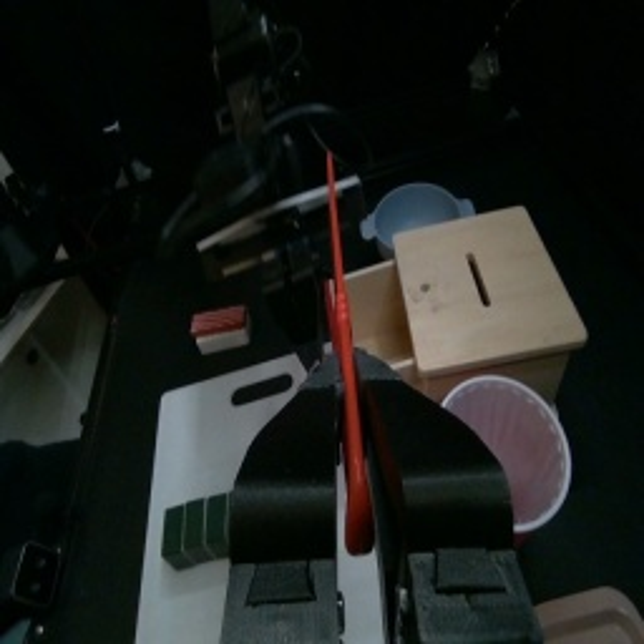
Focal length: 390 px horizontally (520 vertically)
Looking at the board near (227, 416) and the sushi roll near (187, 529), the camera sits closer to the sushi roll.
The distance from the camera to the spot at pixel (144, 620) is 14.9 inches.
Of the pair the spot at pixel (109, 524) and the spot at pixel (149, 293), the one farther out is the spot at pixel (149, 293).
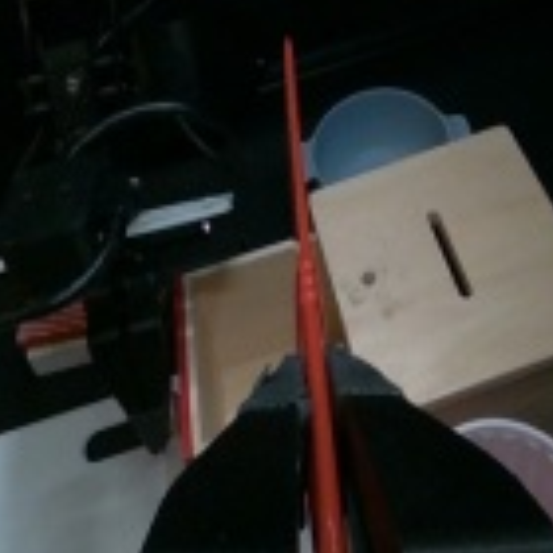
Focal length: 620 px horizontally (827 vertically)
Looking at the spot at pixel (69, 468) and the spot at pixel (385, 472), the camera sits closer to the spot at pixel (385, 472).
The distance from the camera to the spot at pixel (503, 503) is 3.1 inches.
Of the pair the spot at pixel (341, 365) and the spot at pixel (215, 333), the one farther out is the spot at pixel (215, 333).
